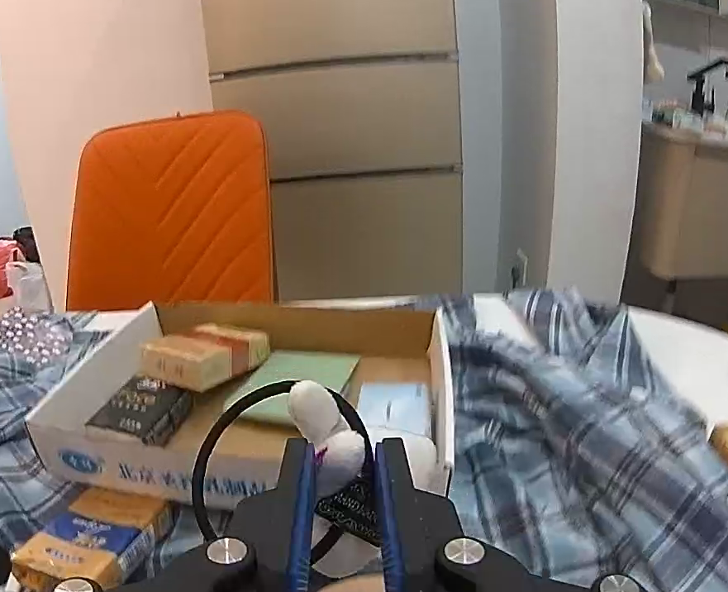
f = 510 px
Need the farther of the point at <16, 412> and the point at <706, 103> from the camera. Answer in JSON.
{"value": "point at <706, 103>"}

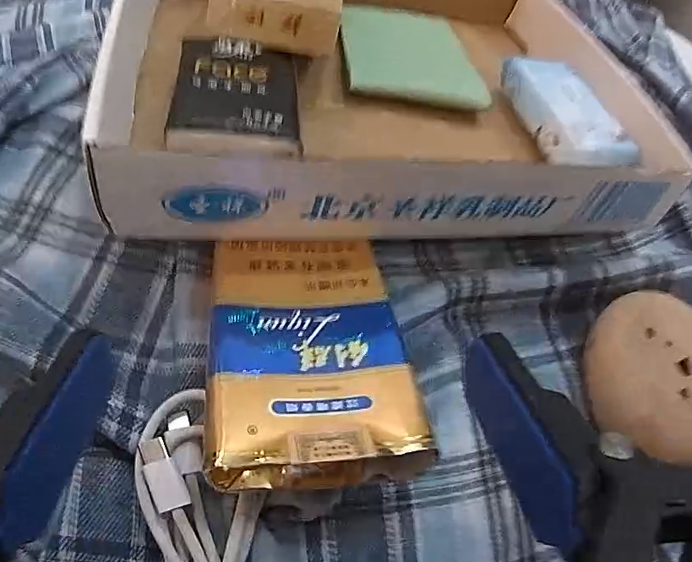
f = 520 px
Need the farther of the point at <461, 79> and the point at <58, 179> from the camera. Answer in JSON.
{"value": "point at <461, 79>"}

